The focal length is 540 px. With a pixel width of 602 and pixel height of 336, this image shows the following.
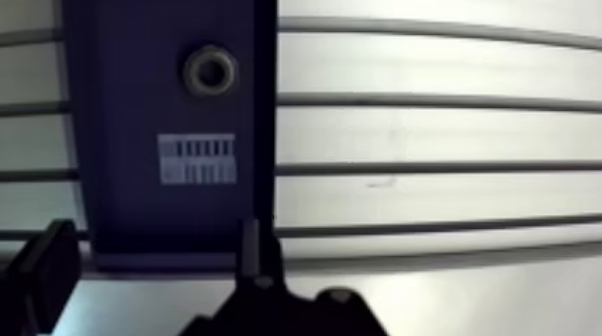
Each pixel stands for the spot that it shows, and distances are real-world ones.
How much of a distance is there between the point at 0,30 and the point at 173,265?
20.2 cm

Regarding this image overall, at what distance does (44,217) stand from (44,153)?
51mm

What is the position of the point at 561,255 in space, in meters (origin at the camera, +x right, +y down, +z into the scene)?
(0.228, 0.073, 0.425)

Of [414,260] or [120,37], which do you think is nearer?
[120,37]

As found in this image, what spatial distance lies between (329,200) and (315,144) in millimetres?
45

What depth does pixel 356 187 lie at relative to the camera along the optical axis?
38.3 centimetres

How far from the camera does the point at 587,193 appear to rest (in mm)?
412

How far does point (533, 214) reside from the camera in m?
0.413

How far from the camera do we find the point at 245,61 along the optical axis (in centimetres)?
33.1

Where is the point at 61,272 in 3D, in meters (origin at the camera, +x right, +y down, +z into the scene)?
(-0.073, 0.032, 0.151)

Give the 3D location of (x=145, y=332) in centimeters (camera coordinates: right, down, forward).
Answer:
(-12.3, 13.2, 40.4)

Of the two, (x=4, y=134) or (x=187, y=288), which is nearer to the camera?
(x=4, y=134)

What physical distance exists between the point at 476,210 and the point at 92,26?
12.07 inches

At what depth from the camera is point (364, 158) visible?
0.375 metres

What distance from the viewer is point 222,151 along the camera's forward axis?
0.354 m

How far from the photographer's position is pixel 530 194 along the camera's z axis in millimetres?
405

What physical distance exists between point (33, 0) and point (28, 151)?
0.106 meters

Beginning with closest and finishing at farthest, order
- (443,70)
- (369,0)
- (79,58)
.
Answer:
(79,58) → (369,0) → (443,70)

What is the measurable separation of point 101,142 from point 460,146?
25.1 centimetres

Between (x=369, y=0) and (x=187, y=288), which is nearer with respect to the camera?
(x=369, y=0)

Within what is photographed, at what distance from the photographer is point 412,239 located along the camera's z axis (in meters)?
0.409

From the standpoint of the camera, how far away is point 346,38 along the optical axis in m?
0.340

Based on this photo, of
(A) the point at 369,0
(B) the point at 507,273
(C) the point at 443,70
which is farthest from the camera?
(B) the point at 507,273
